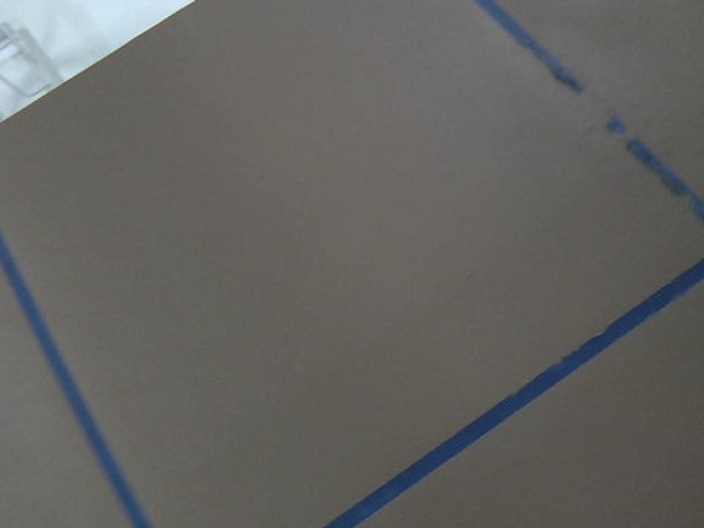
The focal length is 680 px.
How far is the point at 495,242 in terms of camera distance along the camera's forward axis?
435 millimetres

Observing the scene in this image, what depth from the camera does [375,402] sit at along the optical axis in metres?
0.413

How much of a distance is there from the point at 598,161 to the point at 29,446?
1.366ft

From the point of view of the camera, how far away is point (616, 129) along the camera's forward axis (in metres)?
0.447

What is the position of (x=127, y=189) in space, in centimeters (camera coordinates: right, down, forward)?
(-16.4, -5.5, 50.1)

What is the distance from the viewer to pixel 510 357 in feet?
1.336

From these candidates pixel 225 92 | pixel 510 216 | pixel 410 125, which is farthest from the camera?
pixel 225 92

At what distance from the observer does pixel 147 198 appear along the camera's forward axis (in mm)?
495

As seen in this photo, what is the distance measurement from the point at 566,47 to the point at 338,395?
29.1cm

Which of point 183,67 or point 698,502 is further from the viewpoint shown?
point 183,67

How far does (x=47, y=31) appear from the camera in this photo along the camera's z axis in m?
0.712

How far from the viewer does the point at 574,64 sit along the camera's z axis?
0.470m

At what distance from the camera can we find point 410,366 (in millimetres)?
417

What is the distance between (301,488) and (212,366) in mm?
98

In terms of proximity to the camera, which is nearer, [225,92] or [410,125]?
[410,125]

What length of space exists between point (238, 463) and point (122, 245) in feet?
0.584

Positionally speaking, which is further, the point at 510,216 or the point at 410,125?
the point at 410,125

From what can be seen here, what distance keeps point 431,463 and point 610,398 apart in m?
0.111

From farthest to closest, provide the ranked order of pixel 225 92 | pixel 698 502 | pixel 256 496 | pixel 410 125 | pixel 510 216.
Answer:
pixel 225 92, pixel 410 125, pixel 510 216, pixel 256 496, pixel 698 502

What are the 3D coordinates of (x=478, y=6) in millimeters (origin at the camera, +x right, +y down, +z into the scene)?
(94, -192, 502)

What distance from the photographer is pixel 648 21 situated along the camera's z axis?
0.472 metres

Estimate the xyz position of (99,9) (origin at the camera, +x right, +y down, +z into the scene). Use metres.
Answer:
(-0.262, -0.264, 0.711)

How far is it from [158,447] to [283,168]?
8.07 inches
